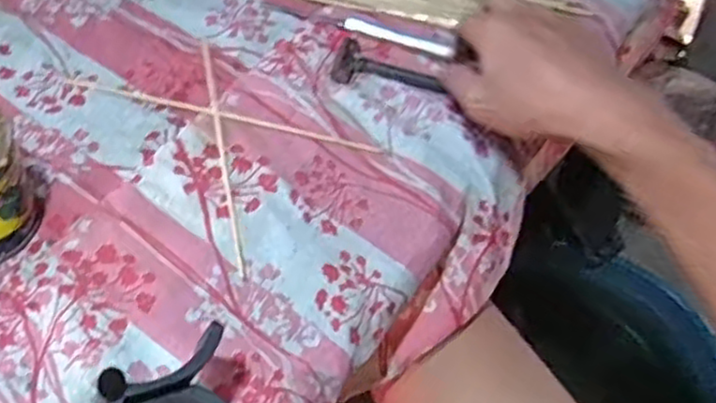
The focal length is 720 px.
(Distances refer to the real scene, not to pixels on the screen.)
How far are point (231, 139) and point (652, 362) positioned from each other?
861mm

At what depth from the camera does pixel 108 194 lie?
1.454ft

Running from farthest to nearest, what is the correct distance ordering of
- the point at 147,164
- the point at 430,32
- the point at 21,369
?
the point at 430,32
the point at 147,164
the point at 21,369

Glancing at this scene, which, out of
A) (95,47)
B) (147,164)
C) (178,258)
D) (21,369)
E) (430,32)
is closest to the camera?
(21,369)

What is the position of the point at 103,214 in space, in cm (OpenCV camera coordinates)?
(-15.8, 0.8, 42.6)

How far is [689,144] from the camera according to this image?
1.396ft

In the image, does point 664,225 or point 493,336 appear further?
point 493,336

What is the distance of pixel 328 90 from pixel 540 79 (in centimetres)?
15.0

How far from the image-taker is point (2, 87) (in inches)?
19.35

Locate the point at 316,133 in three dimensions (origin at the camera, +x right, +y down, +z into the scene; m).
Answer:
(-0.031, -0.047, 0.503)

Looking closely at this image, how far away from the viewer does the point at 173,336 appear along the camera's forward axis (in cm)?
39.8

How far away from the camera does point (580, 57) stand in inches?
17.56

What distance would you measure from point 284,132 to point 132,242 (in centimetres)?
13.7

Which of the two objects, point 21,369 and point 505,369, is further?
point 505,369

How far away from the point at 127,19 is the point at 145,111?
4.06 inches

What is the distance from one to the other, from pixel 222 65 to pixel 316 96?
7.6cm

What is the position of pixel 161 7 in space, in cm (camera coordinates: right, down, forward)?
(-15.9, -15.9, 56.4)

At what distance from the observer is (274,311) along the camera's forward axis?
42.1cm

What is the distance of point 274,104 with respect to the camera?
0.509 meters

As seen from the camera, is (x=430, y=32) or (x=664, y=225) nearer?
(x=664, y=225)

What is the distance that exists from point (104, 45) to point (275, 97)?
145 mm

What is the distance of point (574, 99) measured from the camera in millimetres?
435

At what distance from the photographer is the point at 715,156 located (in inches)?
16.95
